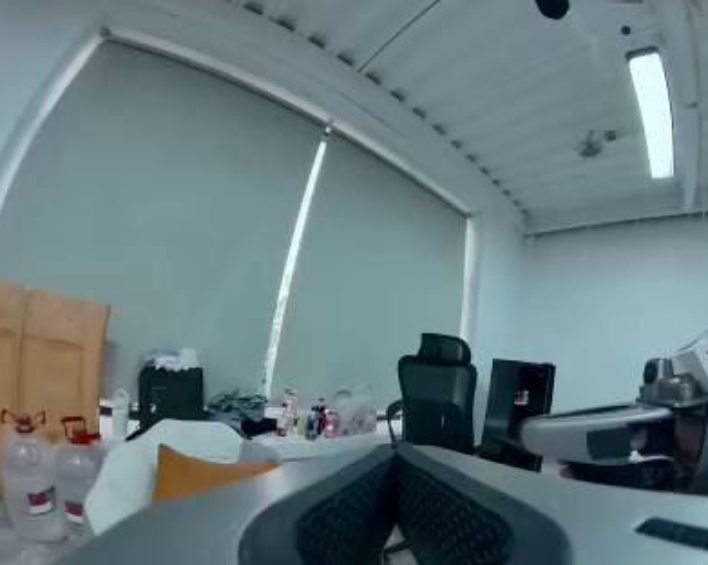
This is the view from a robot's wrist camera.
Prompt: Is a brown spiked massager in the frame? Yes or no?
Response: No

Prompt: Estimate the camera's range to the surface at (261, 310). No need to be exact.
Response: 1.6 meters

